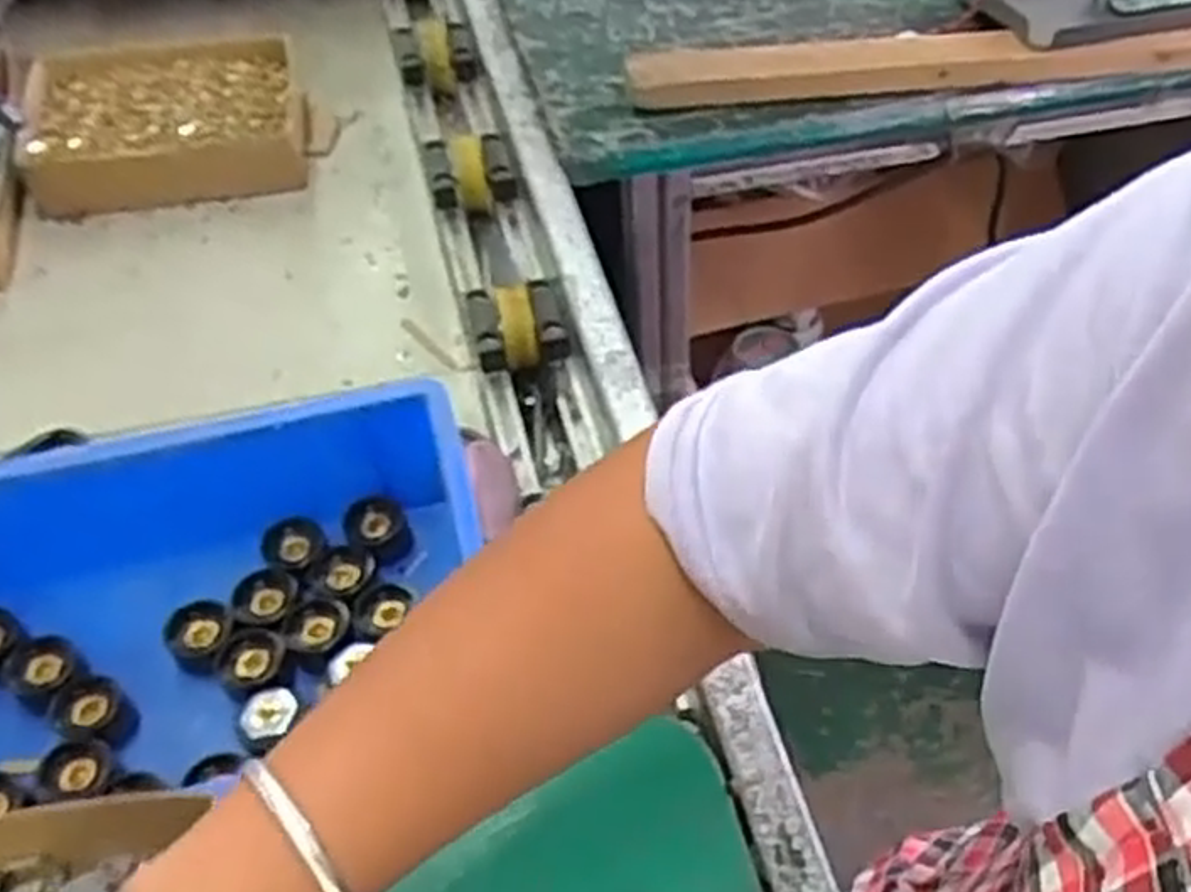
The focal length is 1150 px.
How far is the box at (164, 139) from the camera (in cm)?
80.2
